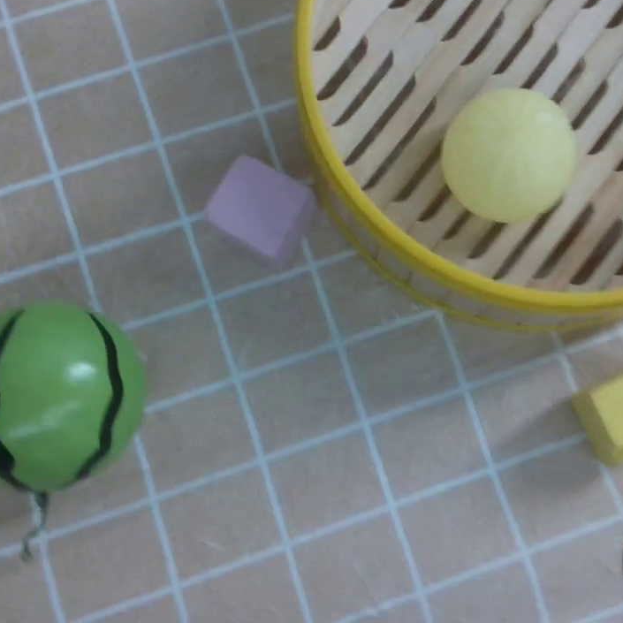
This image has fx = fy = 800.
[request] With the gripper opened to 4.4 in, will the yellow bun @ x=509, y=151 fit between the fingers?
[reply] yes
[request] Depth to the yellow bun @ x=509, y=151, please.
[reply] The yellow bun @ x=509, y=151 is at a depth of 12.4 in.
